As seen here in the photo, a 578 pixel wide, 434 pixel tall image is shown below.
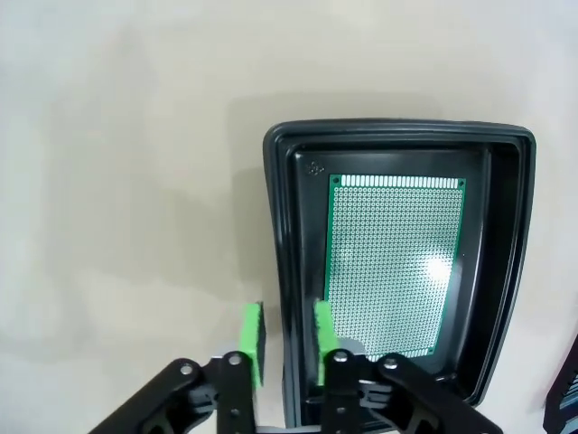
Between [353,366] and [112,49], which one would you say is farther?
[112,49]

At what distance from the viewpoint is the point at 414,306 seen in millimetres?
186

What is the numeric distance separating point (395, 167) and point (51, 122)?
19.4 centimetres

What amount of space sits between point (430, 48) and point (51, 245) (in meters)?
0.249

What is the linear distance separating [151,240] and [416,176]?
0.148 meters

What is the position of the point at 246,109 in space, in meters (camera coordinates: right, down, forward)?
(-0.021, -0.055, 0.153)

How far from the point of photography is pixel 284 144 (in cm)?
12.8

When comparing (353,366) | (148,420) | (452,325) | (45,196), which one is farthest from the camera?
(452,325)

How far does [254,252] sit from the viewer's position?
0.570 ft

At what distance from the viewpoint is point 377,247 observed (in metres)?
0.173

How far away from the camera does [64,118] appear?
146mm

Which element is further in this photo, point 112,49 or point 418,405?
point 112,49

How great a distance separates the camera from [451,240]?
175 millimetres

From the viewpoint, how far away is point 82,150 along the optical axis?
0.152m

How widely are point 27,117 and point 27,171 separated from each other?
0.033 m

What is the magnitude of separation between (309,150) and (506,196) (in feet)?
0.368

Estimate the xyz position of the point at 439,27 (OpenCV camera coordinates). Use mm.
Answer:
(82, -106, 143)

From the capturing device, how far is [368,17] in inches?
5.58

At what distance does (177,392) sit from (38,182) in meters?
0.154

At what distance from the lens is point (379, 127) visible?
0.416 feet

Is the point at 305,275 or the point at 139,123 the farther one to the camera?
the point at 305,275

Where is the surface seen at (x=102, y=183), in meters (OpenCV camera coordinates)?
(-0.102, -0.021, 0.158)

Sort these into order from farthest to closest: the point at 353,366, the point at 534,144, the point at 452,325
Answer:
the point at 452,325
the point at 534,144
the point at 353,366
